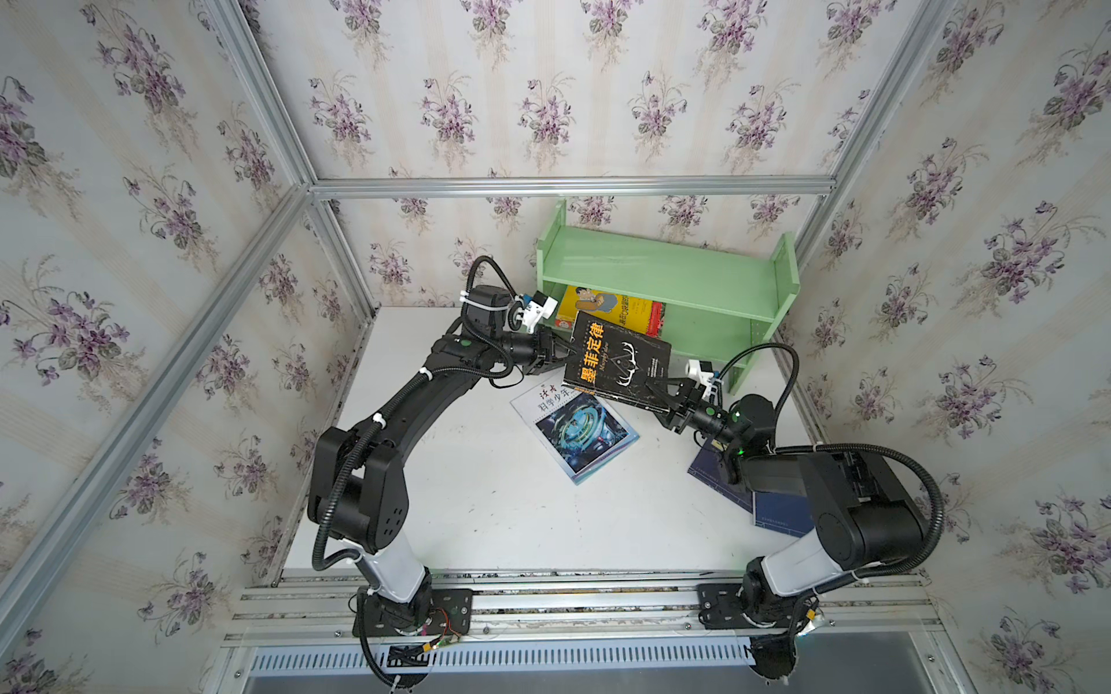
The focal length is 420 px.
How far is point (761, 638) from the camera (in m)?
0.72
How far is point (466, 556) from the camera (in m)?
0.87
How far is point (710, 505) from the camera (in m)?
0.88
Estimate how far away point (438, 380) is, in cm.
56.5
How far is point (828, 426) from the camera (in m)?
1.06
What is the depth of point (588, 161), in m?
0.99
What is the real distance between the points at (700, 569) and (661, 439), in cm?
27.0
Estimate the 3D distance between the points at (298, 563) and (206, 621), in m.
0.14
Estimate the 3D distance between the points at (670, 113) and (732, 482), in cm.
76.5
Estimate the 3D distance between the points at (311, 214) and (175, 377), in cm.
52.5
